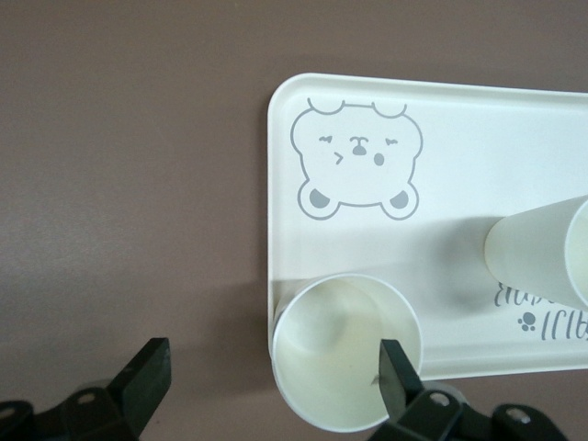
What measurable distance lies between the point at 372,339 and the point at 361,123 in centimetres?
15.7

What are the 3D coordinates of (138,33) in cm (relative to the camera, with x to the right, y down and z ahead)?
(-11.3, -13.6, 25.1)

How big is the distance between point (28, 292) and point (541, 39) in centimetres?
44.1

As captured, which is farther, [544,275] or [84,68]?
[84,68]

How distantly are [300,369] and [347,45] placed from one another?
24.2 cm

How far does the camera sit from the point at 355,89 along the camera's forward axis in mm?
268

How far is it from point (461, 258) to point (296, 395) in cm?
16.6

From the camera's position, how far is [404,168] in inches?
10.75

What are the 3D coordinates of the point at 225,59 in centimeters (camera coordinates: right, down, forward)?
(-5.2, -12.1, 26.0)

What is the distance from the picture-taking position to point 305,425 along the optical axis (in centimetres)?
25.4

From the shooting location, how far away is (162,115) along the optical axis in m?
0.250

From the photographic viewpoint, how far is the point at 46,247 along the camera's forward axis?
0.234 m

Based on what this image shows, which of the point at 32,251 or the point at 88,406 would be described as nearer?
the point at 88,406

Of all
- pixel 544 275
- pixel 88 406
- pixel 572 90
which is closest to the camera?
pixel 88 406

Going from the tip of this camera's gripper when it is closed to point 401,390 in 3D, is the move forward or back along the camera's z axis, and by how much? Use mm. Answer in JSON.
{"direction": "back", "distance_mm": 48}

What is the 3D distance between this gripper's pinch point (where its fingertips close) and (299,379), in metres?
0.072

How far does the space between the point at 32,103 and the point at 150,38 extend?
0.298 feet

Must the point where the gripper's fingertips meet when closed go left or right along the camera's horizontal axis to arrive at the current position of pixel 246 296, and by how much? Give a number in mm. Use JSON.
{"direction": "left", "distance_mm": 25}

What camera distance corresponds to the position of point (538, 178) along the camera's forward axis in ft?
0.955

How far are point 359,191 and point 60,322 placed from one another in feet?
0.735

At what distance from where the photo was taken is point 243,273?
0.829 ft

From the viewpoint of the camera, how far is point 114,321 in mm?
238

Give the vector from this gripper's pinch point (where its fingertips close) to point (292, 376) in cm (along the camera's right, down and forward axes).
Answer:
(0.8, 3.4, 6.2)

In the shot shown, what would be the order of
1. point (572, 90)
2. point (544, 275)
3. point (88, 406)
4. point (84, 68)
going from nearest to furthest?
1. point (88, 406)
2. point (544, 275)
3. point (84, 68)
4. point (572, 90)

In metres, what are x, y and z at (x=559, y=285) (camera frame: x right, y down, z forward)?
(0.153, 0.035, 0.206)

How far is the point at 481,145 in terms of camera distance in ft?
0.933

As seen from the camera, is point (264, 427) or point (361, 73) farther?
point (361, 73)
